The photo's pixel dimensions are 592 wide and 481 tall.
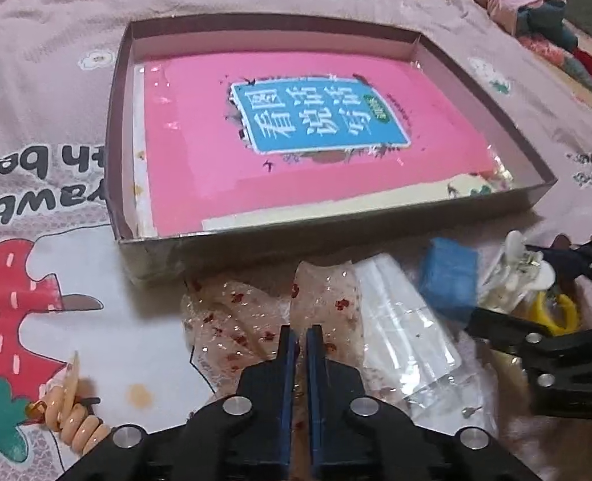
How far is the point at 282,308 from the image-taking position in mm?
143

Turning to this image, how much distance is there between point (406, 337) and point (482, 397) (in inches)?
2.12

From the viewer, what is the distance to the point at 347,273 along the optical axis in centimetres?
14.1

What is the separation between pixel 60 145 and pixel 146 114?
0.211ft

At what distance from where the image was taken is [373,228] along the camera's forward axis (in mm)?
168

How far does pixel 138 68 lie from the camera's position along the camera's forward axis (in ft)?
0.81

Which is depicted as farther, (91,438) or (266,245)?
(266,245)

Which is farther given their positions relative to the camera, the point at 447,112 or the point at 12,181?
the point at 447,112

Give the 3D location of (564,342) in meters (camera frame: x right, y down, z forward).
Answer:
(0.122, 0.045, 0.121)

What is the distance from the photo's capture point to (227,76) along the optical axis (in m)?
0.26

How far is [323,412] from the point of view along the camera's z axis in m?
0.08

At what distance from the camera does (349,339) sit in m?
0.12

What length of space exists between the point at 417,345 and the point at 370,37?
31.2 cm

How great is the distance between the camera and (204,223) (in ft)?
0.59

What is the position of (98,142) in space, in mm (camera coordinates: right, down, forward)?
(-128, -64, 196)

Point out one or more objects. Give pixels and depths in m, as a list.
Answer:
- sheer bow (241, 329): 0.137 m
- box (535, 187): 0.208 m

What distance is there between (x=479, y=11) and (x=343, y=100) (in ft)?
1.98

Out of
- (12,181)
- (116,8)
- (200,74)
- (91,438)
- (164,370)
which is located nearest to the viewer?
(91,438)
